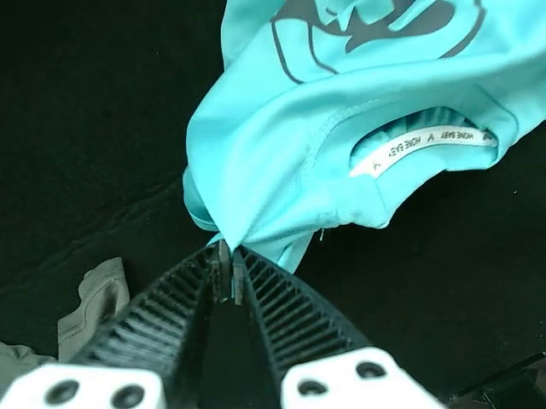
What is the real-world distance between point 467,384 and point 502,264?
3.44 inches

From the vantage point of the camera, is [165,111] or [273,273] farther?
[165,111]

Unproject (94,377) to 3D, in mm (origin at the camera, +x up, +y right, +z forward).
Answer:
(-33, -32, 73)

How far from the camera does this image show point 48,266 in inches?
11.49

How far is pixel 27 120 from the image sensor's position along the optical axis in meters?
0.278

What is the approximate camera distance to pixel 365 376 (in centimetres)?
7.8

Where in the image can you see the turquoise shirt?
[281, 161]

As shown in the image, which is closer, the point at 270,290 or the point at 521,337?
the point at 270,290

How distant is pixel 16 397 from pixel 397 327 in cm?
24.6

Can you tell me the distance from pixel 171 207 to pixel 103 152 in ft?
0.205

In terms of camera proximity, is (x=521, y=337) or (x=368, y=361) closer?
(x=368, y=361)

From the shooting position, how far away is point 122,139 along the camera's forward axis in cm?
27.3

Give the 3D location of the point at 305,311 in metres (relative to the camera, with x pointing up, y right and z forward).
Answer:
(-0.029, 0.011, 0.099)

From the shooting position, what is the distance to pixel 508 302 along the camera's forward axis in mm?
256

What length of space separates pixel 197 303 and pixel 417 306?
20.6 cm

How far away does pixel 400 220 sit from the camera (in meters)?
0.256

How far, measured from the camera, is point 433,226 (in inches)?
10.01

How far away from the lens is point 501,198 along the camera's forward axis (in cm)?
24.7
